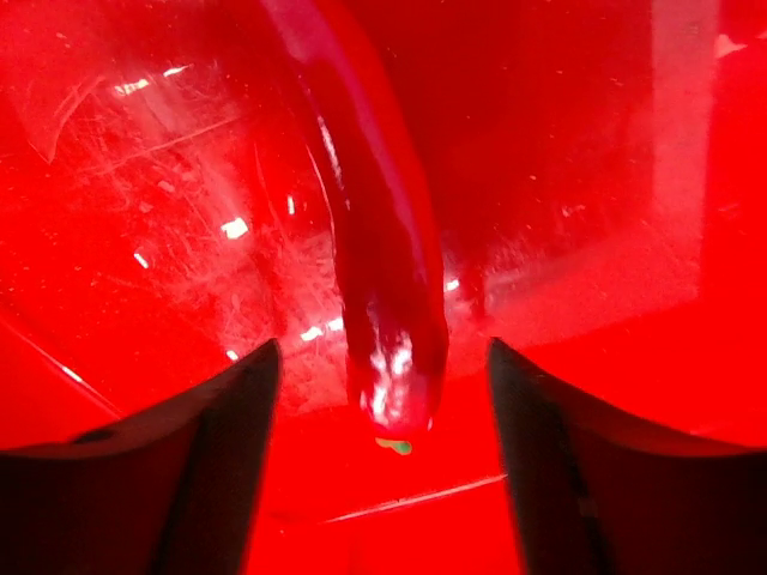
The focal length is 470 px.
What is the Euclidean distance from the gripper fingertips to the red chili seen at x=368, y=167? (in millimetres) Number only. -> 63
